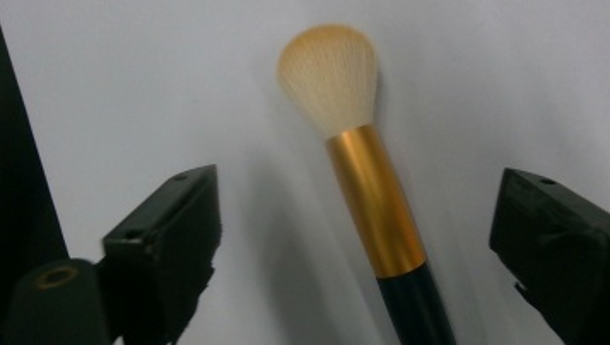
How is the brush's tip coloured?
It is pale cream, shading to a yellowish tan at the end.
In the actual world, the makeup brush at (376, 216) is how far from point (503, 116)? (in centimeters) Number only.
6.1
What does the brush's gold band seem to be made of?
Shiny metal
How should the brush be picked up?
Grip it gently by the firm band or handle, and avoid squashing the soft head.
